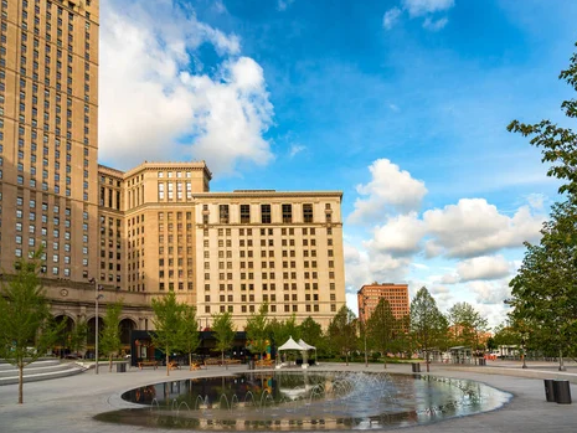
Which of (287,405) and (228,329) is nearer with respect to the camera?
(287,405)

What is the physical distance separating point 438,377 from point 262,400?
63.7ft

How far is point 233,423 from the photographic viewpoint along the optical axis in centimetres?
1879

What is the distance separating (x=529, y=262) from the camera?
69.4ft

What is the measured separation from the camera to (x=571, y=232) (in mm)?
11427

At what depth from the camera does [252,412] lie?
71.5ft

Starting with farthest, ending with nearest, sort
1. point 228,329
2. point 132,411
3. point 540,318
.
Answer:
1. point 228,329
2. point 132,411
3. point 540,318

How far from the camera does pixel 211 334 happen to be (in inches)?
3124

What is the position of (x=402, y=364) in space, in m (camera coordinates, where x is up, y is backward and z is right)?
(-18.70, -63.41, 14.47)

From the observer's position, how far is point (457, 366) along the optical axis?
5505 cm

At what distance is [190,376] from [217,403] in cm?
2247

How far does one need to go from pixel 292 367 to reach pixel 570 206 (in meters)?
51.3

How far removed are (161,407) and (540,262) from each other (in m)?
17.9

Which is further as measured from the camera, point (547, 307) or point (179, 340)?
point (179, 340)

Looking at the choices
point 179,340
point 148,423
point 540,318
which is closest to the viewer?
point 540,318

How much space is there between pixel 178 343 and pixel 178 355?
18.0 meters

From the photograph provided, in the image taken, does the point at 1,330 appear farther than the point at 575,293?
Yes

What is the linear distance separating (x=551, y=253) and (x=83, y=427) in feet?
56.6

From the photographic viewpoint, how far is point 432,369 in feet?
169

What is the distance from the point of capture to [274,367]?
64.5 m

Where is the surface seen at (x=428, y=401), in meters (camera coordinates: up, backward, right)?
(-9.08, -24.51, 6.89)

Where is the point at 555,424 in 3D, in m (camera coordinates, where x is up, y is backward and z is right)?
(-6.91, -16.28, 8.84)

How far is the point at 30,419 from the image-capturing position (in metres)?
20.2
